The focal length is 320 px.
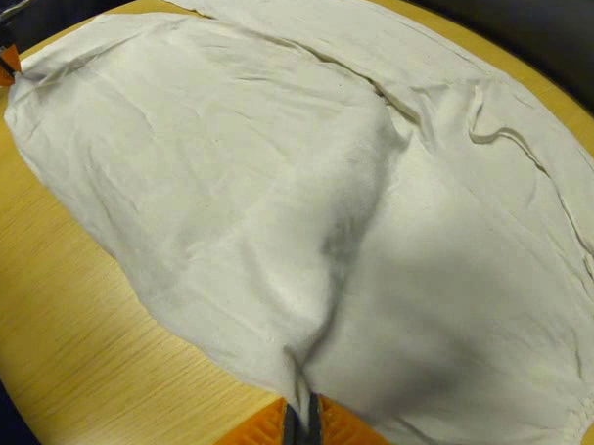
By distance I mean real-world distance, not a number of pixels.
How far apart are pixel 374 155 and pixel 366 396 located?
150 mm

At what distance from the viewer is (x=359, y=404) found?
124 mm

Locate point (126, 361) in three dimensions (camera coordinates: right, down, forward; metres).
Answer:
(-0.091, 0.079, 0.131)

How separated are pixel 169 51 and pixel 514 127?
1.016ft

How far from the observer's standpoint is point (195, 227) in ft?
0.52

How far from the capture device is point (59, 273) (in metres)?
0.15

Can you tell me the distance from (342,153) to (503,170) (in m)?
0.12

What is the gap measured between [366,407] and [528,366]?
10.3 centimetres

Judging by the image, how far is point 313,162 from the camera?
0.576ft

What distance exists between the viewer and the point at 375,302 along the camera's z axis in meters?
0.14

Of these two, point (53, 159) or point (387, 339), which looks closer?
point (387, 339)

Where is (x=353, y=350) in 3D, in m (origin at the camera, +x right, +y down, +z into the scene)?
(0.027, 0.068, 0.134)

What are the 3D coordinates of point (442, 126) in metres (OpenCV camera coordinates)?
(0.102, -0.082, 0.199)

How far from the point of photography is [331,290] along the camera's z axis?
14.4 centimetres

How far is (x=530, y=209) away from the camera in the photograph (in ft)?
0.57

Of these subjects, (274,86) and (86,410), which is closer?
(86,410)

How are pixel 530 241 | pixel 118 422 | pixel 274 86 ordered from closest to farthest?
1. pixel 118 422
2. pixel 530 241
3. pixel 274 86

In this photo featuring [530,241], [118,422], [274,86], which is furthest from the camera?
[274,86]

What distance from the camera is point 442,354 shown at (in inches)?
5.17

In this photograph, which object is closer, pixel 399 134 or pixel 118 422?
pixel 118 422

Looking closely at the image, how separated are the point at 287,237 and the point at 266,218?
0.053ft

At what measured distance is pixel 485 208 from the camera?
0.554ft

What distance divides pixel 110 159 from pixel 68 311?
11.1cm
